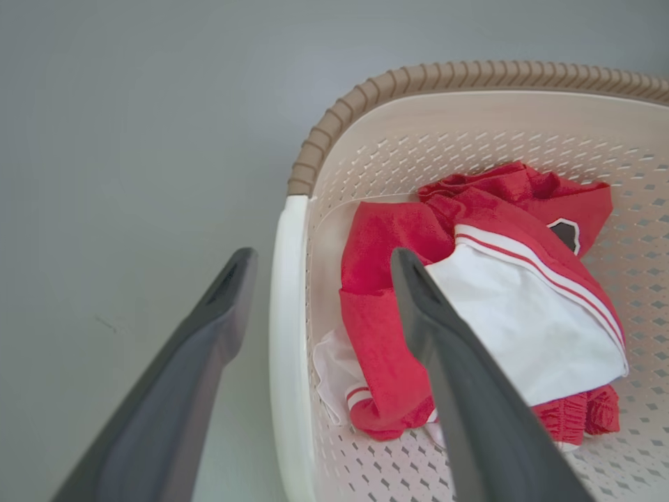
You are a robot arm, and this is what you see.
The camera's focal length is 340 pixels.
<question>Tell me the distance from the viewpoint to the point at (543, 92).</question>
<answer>17.3 cm.</answer>
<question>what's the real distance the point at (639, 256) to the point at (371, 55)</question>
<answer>25.5 cm.</answer>
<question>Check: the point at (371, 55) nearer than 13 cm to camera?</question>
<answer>No.</answer>
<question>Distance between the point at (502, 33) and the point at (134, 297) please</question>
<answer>39.6 cm.</answer>
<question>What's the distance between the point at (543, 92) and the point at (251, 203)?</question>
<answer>19.2 cm.</answer>
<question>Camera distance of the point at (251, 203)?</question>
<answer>25.4 cm.</answer>
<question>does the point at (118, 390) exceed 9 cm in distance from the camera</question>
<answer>Yes.</answer>
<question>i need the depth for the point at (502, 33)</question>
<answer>32.1 cm.</answer>
